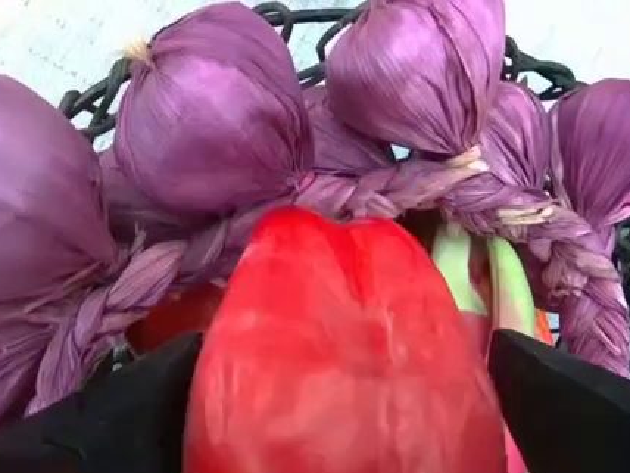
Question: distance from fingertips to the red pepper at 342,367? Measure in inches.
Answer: 0.8 in

